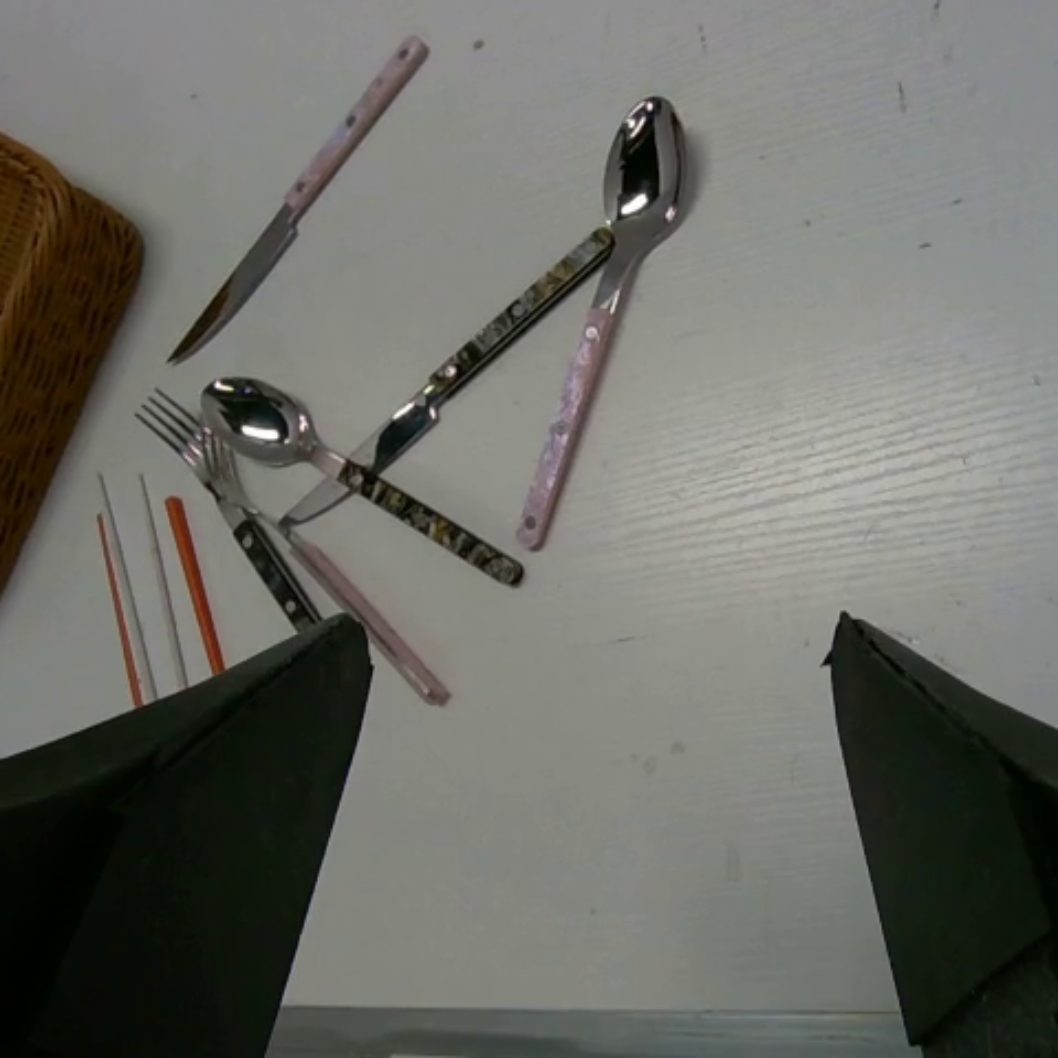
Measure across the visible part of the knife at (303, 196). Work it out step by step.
True span ≈ 22.3 cm
Opposite edges: (187, 358), (417, 40)
Span in the image = √((417 - 187)² + (358 - 40)²) = 392 px
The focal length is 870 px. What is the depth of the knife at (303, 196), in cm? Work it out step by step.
Distance from the camera = focal length · true span / span in the image = 870 · 22.3 / 392 = 49.5 cm
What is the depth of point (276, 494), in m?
0.470
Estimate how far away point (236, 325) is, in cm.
49.5
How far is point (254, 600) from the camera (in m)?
0.467
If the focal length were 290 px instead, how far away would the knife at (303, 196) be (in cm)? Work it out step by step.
Distance from the camera = focal length · true span / span in the image = 290 · 22.3 / 392 = 16.5 cm
